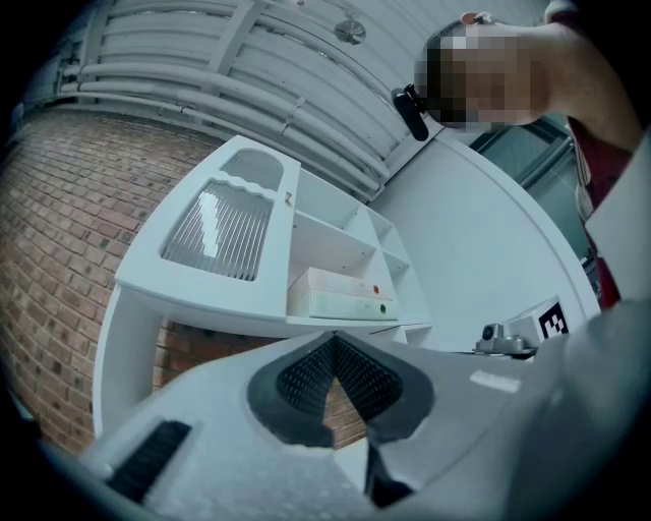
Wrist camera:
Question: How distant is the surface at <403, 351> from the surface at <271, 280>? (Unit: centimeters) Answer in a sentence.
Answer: The real-world distance between the surface at <271, 280> and the surface at <403, 351> is approximately 25.4 centimeters.

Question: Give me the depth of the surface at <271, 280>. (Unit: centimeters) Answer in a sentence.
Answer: The range from the camera to the surface at <271, 280> is 27.7 centimeters.

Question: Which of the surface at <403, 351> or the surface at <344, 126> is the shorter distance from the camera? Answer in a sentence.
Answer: In the depth comparison of the surface at <403, 351> and the surface at <344, 126>, the closer one is the surface at <403, 351>.

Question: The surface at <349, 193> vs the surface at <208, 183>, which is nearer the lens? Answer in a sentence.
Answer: In the depth comparison of the surface at <349, 193> and the surface at <208, 183>, the closer one is the surface at <208, 183>.

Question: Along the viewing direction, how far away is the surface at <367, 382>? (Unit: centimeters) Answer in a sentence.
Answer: The depth at the surface at <367, 382> is 6.7 centimeters.

